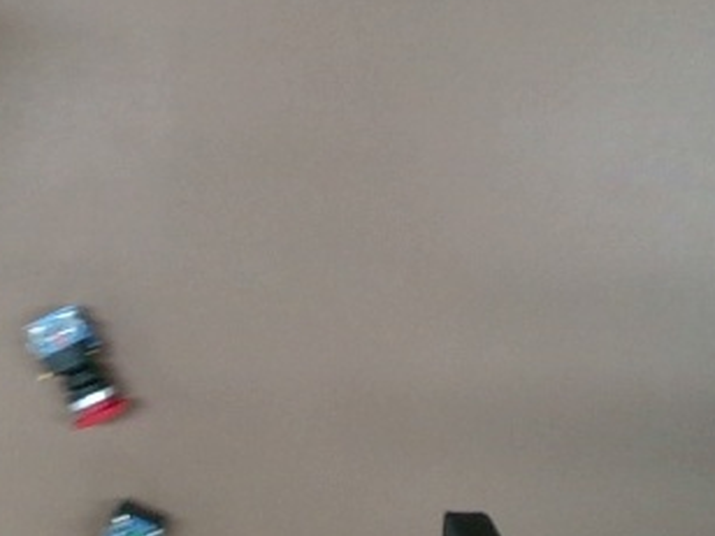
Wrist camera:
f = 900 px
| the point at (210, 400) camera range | 60.5 cm |
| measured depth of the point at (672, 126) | 61.4 cm |
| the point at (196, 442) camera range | 60.6 cm |
